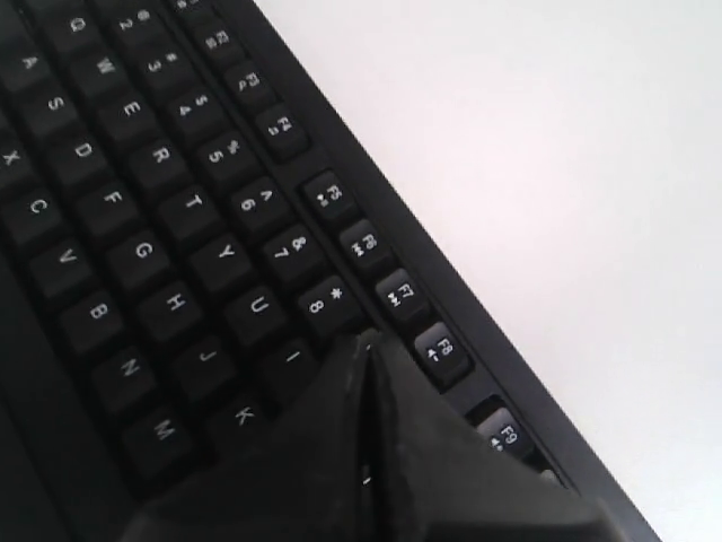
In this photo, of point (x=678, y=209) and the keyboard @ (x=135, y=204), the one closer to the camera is the keyboard @ (x=135, y=204).
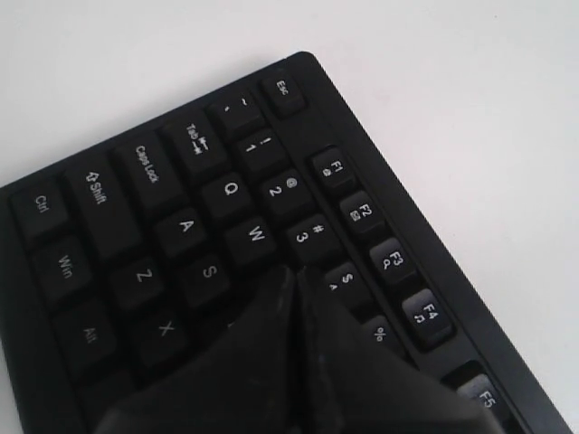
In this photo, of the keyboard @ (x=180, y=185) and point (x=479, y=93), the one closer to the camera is the keyboard @ (x=180, y=185).
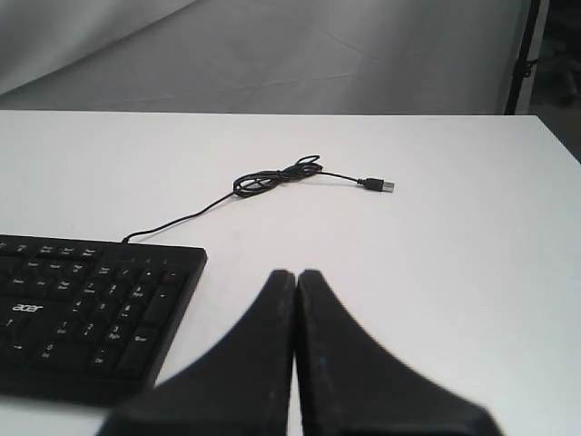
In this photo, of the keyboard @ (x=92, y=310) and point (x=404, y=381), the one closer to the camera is point (x=404, y=381).
